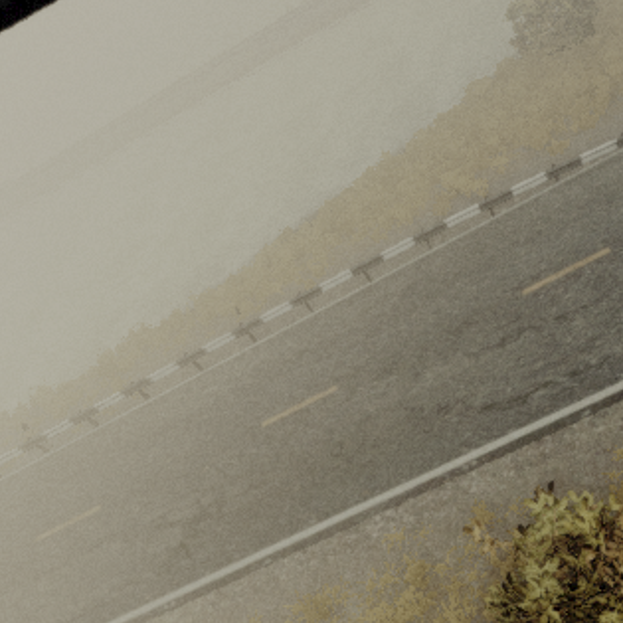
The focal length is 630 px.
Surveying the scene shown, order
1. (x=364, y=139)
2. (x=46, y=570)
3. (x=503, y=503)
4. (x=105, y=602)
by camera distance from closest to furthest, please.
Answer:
(x=503, y=503) → (x=105, y=602) → (x=46, y=570) → (x=364, y=139)

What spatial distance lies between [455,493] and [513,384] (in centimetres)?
267

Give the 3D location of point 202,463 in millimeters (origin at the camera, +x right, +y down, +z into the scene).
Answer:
(-2739, 3995, 16732)

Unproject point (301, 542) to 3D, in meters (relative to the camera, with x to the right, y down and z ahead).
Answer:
(-0.16, 4.96, 13.41)

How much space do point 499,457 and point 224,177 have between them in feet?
79.8

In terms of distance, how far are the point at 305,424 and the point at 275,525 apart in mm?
2635

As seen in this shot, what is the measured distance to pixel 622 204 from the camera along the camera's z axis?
15.1 meters

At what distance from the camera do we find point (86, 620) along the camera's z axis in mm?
15182

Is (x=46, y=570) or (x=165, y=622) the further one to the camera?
(x=46, y=570)

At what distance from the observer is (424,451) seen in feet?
43.3

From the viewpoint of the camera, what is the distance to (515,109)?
70.7 ft

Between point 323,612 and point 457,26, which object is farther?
point 457,26

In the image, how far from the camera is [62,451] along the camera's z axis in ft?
69.1

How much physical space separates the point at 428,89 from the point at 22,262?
27107 millimetres

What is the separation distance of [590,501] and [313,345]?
10605 millimetres

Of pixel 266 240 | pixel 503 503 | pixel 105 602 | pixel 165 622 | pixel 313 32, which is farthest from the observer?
pixel 313 32

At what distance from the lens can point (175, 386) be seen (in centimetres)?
2030

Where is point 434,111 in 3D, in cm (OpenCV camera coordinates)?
(505, -800, 2548)

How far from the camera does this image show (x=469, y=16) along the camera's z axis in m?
30.9

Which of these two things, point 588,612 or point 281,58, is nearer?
point 588,612

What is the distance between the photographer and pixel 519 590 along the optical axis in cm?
747
